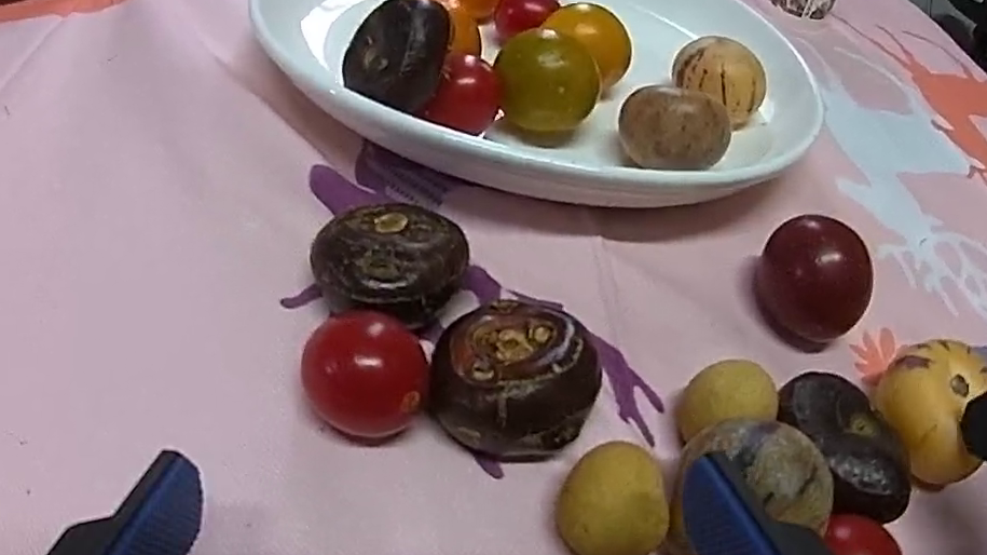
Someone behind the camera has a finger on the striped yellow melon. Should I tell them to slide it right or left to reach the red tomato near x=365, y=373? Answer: left
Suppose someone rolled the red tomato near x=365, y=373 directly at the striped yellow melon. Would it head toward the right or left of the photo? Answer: right
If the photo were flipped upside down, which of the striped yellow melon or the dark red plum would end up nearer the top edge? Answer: the striped yellow melon
